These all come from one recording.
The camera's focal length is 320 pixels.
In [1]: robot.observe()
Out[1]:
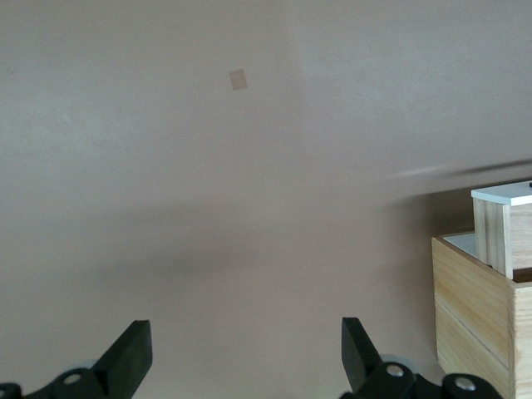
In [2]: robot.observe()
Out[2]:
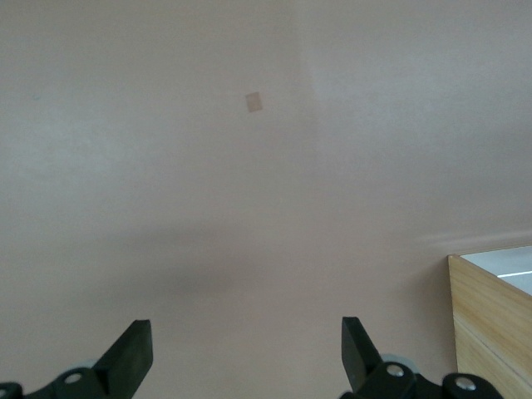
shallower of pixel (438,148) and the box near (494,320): The box near (494,320).
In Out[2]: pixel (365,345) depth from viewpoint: 4.8 in.
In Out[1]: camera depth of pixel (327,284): 23.1 in.
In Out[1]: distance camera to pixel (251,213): 22.3 in.
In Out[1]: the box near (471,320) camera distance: 18.4 in.
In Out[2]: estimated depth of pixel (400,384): 3.8 in.
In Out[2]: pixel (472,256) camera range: 21.1 in.
